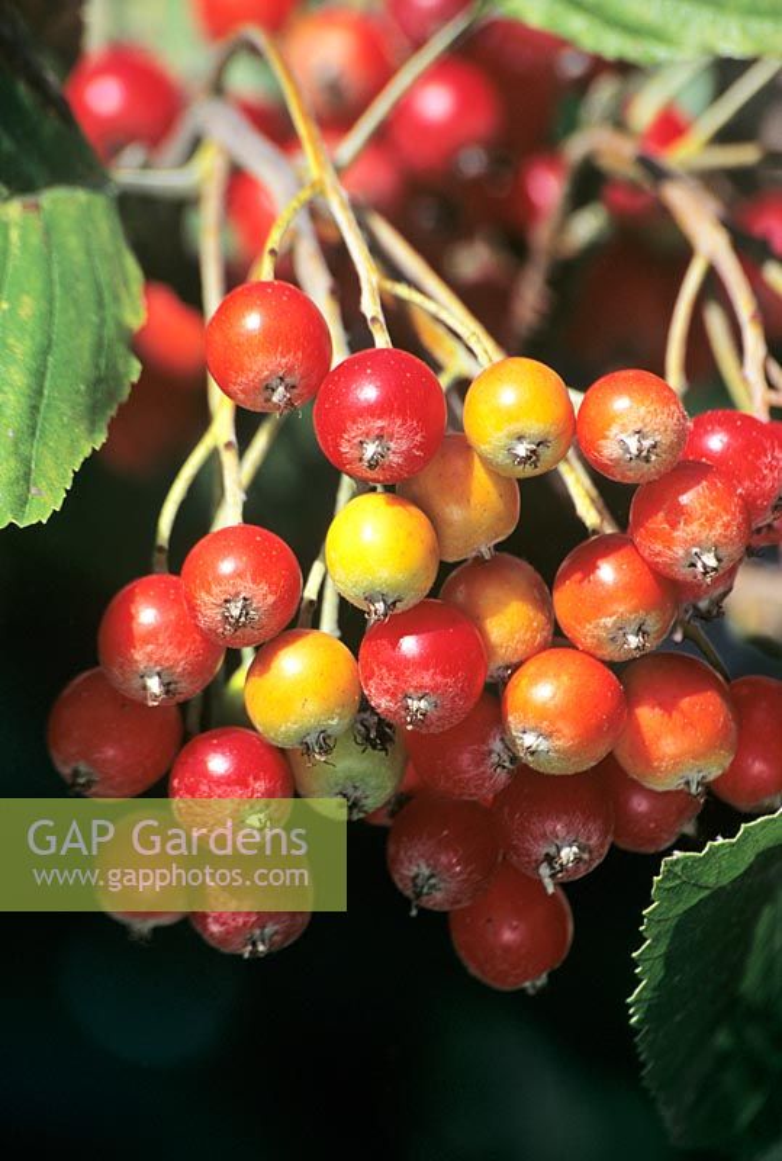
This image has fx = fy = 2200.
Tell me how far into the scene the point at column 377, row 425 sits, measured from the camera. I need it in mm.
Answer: 167
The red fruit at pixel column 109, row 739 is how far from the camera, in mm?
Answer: 184
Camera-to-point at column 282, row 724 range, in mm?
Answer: 172
